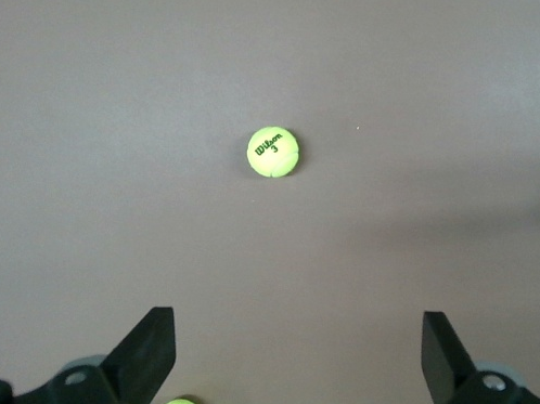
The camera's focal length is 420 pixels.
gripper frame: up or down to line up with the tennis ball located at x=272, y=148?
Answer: up
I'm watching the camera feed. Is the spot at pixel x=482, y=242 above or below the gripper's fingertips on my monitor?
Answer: above
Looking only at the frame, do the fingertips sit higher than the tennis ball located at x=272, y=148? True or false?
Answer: false
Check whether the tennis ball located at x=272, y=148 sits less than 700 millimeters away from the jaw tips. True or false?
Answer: true
